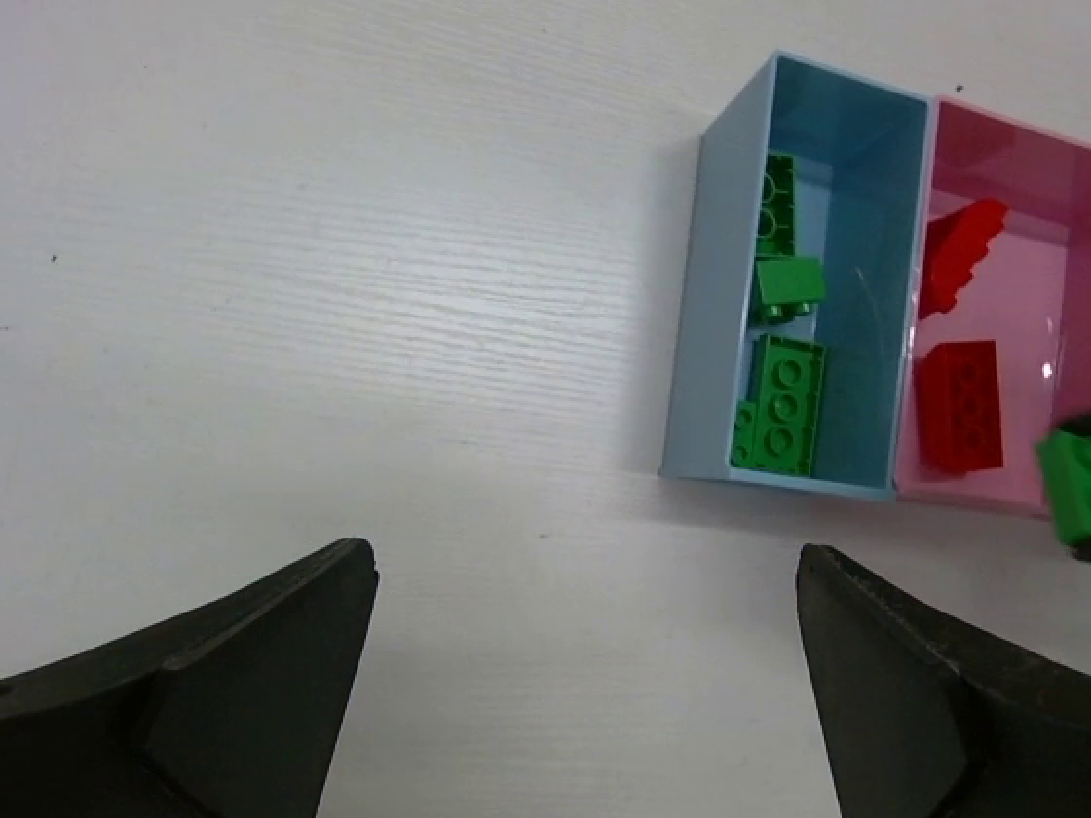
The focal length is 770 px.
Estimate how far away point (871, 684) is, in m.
0.106
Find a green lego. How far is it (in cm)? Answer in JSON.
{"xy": [776, 215], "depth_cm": 34.7}
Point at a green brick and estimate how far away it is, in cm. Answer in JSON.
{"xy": [790, 365], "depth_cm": 36.5}
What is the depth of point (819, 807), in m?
0.378
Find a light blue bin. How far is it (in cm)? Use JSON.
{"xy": [860, 135], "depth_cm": 34.3}
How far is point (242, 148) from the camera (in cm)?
30.7
